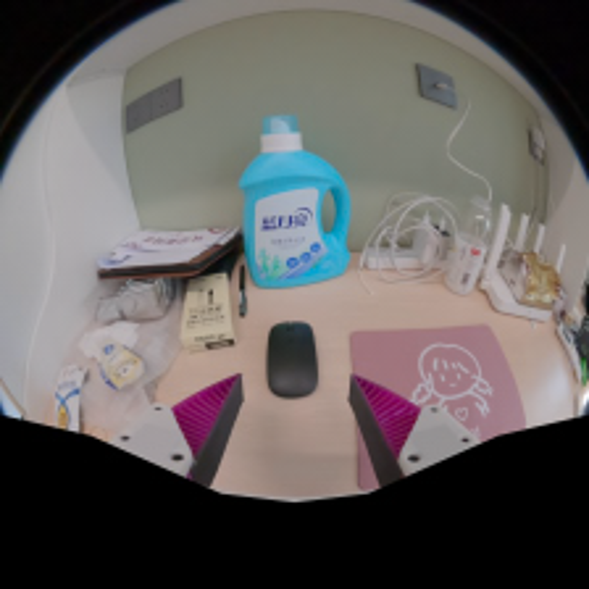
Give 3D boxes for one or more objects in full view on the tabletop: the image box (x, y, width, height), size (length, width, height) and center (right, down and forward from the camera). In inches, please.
black computer mouse: [268, 321, 50, 76], [3.7, 2.0, 1.0], [-0.1, 3.0, 10.3] in

